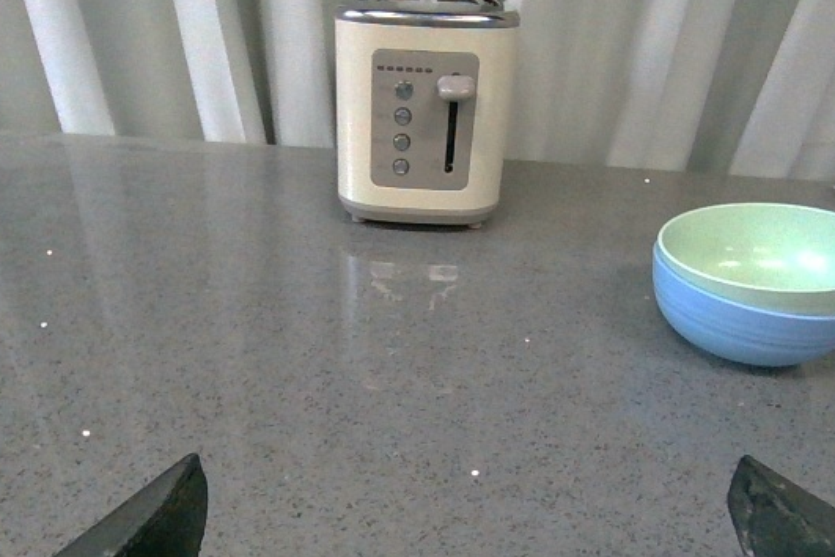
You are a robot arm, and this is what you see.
Query: Is the target, the green bowl at x=772, y=257, left or right of where the fingers are?
Result: right
Query: Give the straight-line distance between the blue bowl at x=738, y=332 and the tool tip. Use mm.
Result: 329
Query: Estimate how far from the lens the green bowl at x=772, y=257 is. Use mm.
Result: 455
